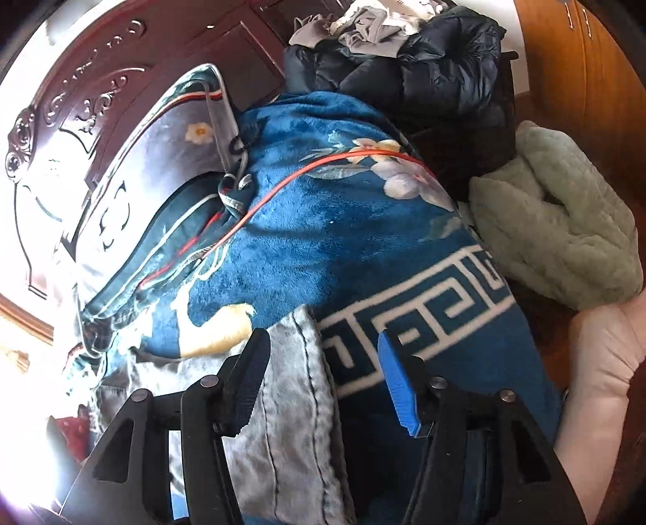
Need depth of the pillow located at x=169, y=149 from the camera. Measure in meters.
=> About 0.337 meters.
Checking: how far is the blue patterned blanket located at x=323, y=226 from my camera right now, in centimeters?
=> About 23.0 centimeters.
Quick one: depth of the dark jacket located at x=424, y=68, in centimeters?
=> About 29.7 centimeters.
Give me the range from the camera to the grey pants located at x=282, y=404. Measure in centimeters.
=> About 17.0 centimeters.
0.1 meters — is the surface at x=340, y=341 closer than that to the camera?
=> No.
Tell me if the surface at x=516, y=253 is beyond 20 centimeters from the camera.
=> Yes.
